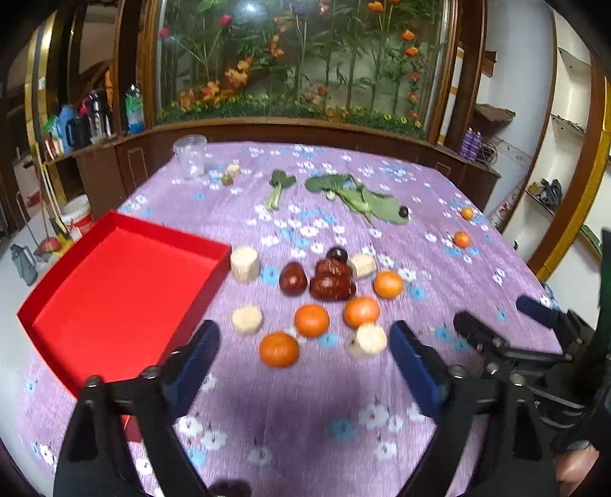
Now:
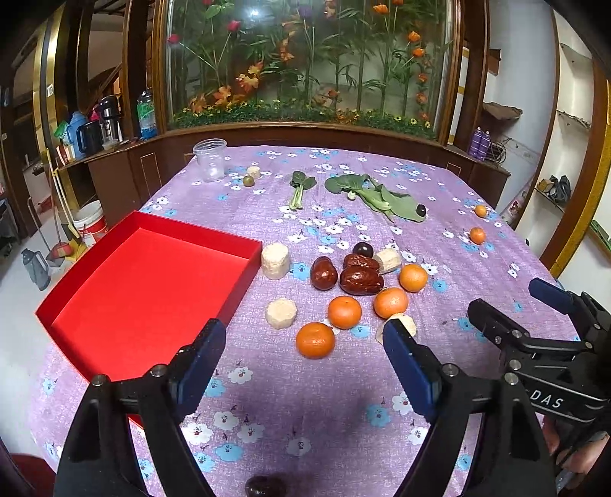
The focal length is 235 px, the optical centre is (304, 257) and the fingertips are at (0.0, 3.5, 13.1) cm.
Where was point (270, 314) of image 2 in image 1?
[235, 321]
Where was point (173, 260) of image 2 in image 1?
[146, 262]
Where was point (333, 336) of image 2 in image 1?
[298, 346]
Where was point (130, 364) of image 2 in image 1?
[106, 368]
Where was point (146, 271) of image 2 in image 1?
[120, 273]
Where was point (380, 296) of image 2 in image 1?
[351, 304]
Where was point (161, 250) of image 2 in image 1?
[136, 251]
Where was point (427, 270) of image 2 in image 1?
[405, 276]
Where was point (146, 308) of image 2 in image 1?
[120, 311]
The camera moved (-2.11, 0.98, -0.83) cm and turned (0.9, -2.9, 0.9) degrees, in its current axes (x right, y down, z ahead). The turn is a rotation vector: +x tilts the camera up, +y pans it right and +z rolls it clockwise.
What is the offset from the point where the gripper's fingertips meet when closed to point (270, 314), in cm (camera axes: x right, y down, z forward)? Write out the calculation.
Same point in image 1: (235, 321)
Lens distortion: too large to triangulate
Depth ≈ 22.1 cm
Right of the camera ≈ -3.3 cm
Down from the camera ≈ 5.5 cm
Offset = (right, down, depth) - fingertips = (-3.3, 5.5, 22.1) - (0.0, 3.5, 13.1) = (-3.3, 2.0, 9.0) cm
Would the fingertips close on that exact spot? no
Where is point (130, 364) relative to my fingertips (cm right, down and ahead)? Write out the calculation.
Same point in image 1: (106, 368)
Lens distortion: too large to triangulate
Depth ≈ 16.6 cm
Right of the camera ≈ -17.2 cm
Down from the camera ≈ 10.6 cm
Offset = (right, down, depth) - fingertips = (-17.2, 10.6, 16.6) - (0.0, 3.5, 13.1) = (-17.2, 7.1, 3.5) cm
Would the fingertips close on that exact spot? no
